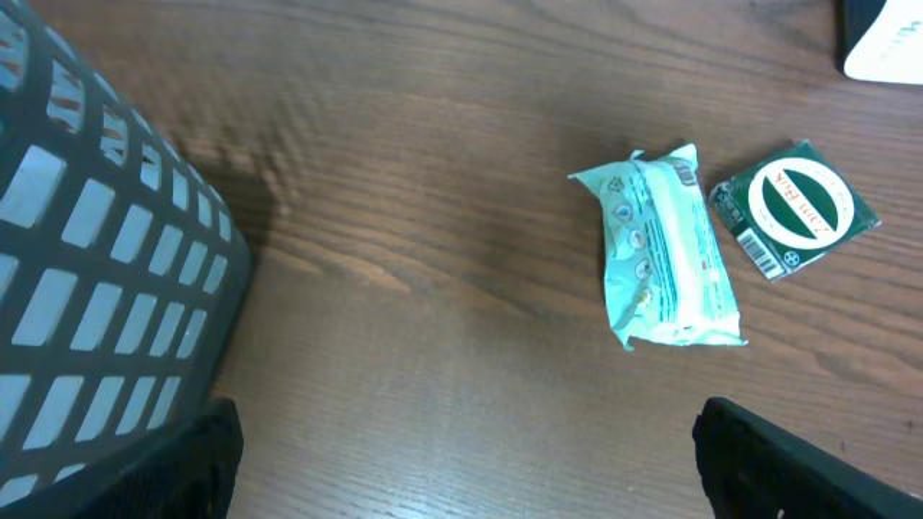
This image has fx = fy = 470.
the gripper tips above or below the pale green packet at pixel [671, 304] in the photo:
below
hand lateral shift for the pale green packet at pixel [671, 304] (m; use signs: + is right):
0.11
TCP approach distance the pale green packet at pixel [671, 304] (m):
0.14
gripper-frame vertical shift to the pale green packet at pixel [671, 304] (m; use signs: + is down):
0.06
